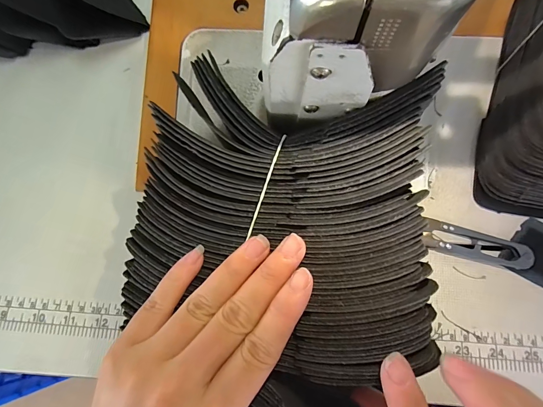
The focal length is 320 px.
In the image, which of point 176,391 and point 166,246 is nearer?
point 176,391

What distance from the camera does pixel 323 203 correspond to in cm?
15.8

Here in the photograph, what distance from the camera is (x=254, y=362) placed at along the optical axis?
13.9 centimetres

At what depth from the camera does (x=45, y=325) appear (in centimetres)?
25.1

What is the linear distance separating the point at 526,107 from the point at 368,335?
0.187 meters

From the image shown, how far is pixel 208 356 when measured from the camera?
0.464ft

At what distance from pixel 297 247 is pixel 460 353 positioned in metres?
0.179

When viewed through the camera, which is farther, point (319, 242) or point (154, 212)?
point (154, 212)

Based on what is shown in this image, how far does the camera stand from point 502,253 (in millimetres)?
251

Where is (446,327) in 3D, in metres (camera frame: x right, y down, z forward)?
(0.135, 0.096, 0.238)

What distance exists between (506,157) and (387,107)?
12.6 centimetres

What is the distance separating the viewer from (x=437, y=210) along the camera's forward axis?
25.7 centimetres

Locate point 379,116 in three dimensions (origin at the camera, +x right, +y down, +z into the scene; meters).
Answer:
(0.052, -0.041, 0.154)

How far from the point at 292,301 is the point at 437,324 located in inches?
6.28

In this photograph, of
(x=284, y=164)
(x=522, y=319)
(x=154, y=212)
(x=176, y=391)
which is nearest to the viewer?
(x=176, y=391)

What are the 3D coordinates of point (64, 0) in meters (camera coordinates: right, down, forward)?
(-0.190, -0.186, 0.307)

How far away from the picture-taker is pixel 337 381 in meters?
0.143

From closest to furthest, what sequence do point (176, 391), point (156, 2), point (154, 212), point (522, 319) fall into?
point (176, 391), point (154, 212), point (522, 319), point (156, 2)

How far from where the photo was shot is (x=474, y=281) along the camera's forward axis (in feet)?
0.814

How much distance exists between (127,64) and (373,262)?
11.74 inches

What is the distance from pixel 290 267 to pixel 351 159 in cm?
5.9

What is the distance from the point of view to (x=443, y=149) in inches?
10.43

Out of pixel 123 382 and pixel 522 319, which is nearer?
pixel 123 382
